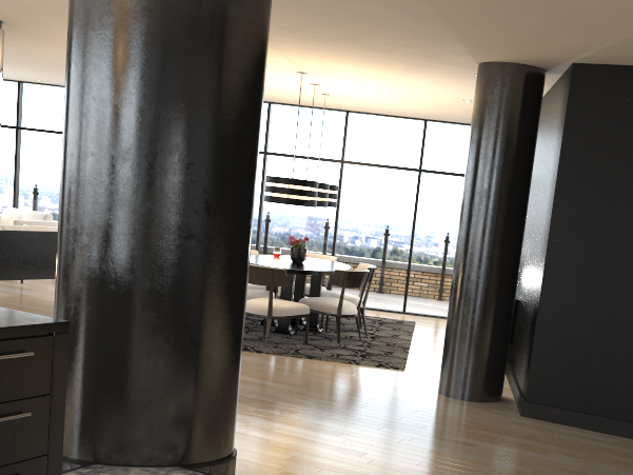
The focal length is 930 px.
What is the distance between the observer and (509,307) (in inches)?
300

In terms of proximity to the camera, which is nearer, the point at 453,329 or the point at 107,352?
the point at 107,352

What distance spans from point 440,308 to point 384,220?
148 cm

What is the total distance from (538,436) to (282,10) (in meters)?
3.46

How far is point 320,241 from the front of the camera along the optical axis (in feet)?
44.2

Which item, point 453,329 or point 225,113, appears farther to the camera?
point 453,329

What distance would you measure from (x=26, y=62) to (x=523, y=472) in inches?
354

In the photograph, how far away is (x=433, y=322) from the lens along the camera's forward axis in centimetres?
1264

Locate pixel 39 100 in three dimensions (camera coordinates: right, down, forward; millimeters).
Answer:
(-4251, -2064, 15262)

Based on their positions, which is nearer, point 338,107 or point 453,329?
point 453,329

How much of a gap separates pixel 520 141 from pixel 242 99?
12.0 feet

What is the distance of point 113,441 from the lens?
14.1 feet

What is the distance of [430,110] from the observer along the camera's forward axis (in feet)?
39.0

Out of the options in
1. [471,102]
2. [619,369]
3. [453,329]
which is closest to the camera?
[619,369]

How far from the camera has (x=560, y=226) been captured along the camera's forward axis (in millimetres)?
7080

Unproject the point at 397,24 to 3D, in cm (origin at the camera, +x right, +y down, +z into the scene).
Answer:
(56, -142, 652)

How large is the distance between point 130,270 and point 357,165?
9.28m

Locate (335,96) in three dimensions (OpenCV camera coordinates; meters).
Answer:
(0.24, -1.69, 11.66)

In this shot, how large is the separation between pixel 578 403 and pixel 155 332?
3.94 metres

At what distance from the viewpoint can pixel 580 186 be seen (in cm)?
701

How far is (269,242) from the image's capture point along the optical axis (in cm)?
1359

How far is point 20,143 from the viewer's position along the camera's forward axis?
50.3ft

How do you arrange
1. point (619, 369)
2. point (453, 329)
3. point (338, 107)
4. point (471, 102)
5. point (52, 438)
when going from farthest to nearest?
1. point (338, 107)
2. point (471, 102)
3. point (453, 329)
4. point (619, 369)
5. point (52, 438)
